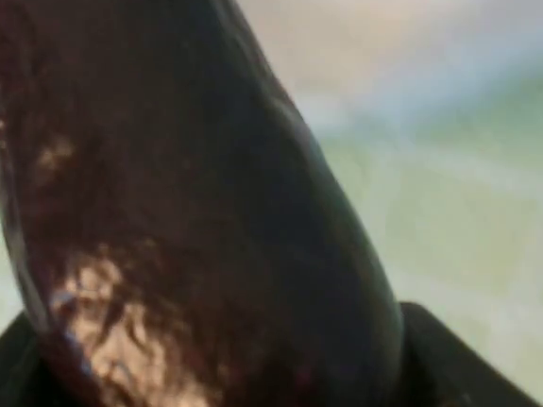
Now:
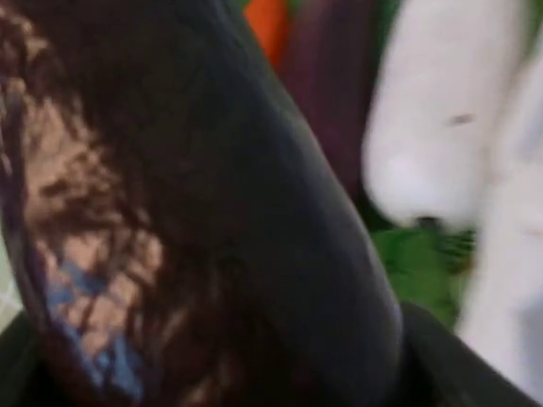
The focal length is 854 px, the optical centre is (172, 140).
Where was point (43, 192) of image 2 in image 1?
moved
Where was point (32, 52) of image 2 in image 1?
moved
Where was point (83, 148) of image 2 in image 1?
moved
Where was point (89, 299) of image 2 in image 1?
moved
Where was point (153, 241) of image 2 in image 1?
moved
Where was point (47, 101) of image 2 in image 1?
moved
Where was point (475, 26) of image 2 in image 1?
out of view
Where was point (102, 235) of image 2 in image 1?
moved
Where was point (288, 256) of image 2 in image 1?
on the gripper
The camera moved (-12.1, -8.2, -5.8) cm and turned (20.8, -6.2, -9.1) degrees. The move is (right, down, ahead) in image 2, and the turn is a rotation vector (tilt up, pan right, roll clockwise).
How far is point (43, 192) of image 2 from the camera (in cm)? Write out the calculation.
In image 1: it moved, so can't triangulate
Depth by eye ≈ 8.7 cm
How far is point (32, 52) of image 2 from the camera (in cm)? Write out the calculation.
In image 1: it moved, so can't triangulate
Depth by eye ≈ 9.1 cm
